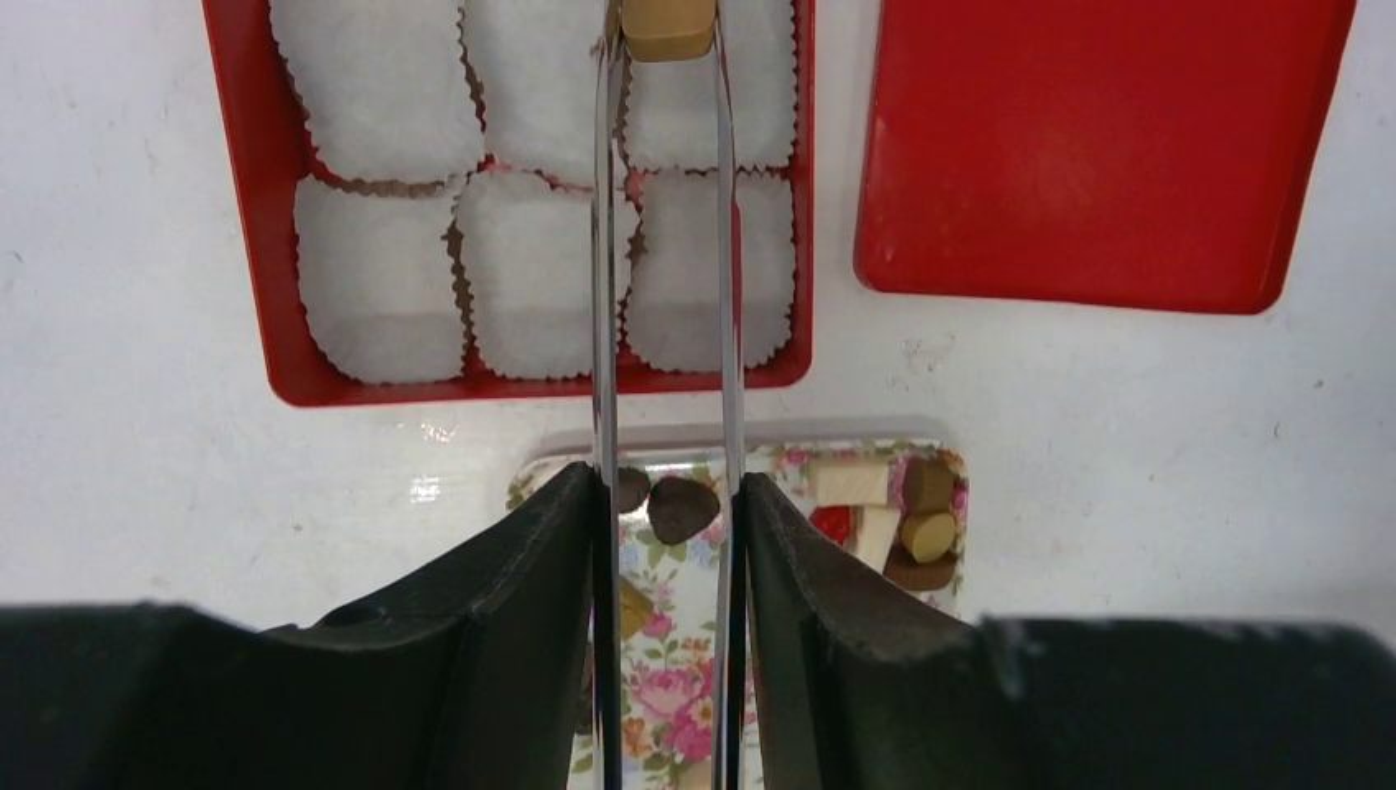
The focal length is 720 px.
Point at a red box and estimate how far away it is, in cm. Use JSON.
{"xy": [269, 152], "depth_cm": 25.7}
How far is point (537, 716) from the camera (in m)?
0.09
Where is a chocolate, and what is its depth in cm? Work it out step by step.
Position in the image: (685, 506)
Endpoints: (650, 524), (709, 487)
Span in the image = sqrt((709 - 650)^2 + (524 - 487)^2) = 70 px
Physical span: about 3.2 cm
Distance = focal length * physical span / span in the image = 720 * 3.2 / 70 = 32.9 cm
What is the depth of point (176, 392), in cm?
31.4
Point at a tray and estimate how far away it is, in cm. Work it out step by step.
Position in the image: (1092, 127)
Endpoints: (869, 129), (1312, 158)
Span in the image = sqrt((1312 - 869)^2 + (158 - 129)^2) = 444 px
Physical span: about 20.3 cm
Distance = focal length * physical span / span in the image = 720 * 20.3 / 444 = 32.9 cm
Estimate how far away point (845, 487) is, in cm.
32.6
